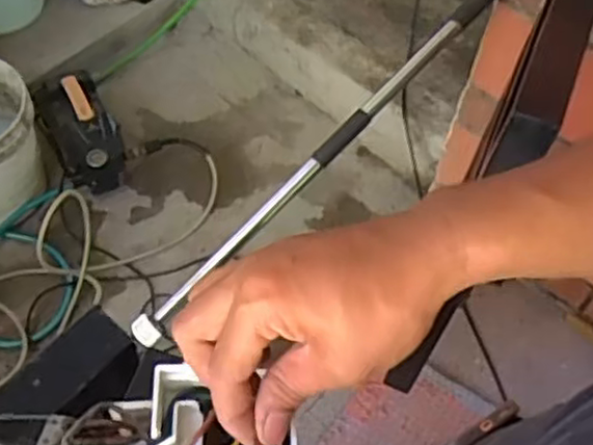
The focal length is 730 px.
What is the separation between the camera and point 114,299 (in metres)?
1.606

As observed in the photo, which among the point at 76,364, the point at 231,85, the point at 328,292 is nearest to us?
the point at 328,292

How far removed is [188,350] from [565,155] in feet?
0.717

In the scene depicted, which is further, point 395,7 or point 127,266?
point 395,7

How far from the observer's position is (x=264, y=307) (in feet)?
1.132

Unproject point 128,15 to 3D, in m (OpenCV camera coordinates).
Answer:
(-0.462, -0.569, 1.953)

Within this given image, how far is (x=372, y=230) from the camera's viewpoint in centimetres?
36.4

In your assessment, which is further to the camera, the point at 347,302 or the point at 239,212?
the point at 239,212

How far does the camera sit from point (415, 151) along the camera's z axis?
1.736 m

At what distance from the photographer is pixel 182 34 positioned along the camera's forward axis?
6.482 ft

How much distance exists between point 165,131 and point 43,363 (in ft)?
4.486

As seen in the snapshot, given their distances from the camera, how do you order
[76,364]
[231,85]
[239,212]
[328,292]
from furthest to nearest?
[231,85] → [239,212] → [76,364] → [328,292]

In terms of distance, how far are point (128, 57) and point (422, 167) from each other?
2.732 ft

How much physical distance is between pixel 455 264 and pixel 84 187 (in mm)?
1509

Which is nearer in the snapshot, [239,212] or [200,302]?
[200,302]

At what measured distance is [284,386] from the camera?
0.376 metres

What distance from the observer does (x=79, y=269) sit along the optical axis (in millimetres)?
1626

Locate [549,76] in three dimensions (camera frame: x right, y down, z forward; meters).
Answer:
(0.391, -0.227, 1.150)

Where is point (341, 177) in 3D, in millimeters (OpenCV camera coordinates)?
(108, -111, 1797)

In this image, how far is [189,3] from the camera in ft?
6.428

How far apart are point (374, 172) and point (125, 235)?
62.4cm

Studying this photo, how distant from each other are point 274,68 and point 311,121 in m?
0.175

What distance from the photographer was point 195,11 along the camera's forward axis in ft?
6.441
